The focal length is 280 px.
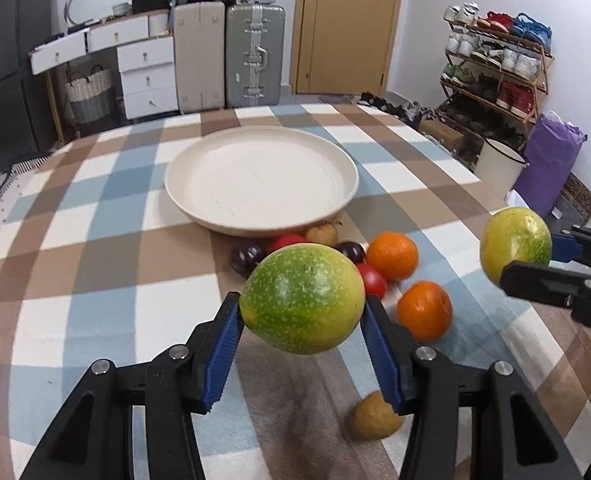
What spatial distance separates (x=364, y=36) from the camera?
180.0 centimetres

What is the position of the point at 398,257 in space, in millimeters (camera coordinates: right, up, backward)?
(72, -12, -183)

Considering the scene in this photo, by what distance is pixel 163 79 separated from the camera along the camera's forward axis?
127.6 cm

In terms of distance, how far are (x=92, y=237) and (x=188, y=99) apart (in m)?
1.54

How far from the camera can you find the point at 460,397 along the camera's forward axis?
61mm

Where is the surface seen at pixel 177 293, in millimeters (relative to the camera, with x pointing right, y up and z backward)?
(-86, -40, -187)

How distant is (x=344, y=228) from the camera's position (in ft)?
0.82

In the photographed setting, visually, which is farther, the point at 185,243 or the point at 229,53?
the point at 229,53

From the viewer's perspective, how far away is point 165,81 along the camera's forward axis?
1.29m

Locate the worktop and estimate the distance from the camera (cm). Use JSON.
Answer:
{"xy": [85, 233], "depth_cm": 21.7}

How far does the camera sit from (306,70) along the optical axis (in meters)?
1.94

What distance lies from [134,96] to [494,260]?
1799mm

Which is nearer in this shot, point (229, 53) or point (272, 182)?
point (272, 182)

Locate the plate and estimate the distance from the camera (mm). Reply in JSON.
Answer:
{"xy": [260, 180], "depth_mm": 290}

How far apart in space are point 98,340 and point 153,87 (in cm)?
165.2

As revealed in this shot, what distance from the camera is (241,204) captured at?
0.26m

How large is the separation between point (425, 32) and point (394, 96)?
71.7 cm

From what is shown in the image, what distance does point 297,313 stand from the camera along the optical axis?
0.09m

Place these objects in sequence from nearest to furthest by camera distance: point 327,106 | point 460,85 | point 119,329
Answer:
1. point 119,329
2. point 327,106
3. point 460,85
